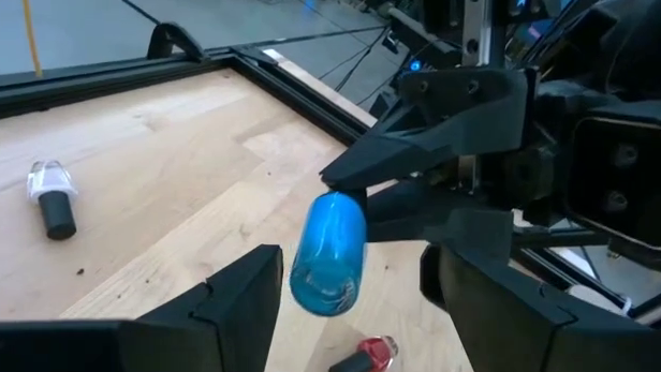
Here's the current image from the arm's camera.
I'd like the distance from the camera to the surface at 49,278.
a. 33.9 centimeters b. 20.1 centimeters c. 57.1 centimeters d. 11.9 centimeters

b.

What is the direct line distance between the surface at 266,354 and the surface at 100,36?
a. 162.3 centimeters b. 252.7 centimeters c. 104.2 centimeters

b.

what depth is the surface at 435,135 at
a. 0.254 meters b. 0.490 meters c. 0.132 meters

c.

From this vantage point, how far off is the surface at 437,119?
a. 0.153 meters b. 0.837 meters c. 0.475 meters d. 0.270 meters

a.

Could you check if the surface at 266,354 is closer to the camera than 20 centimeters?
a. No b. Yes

b.

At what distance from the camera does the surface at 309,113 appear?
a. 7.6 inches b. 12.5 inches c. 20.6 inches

c.

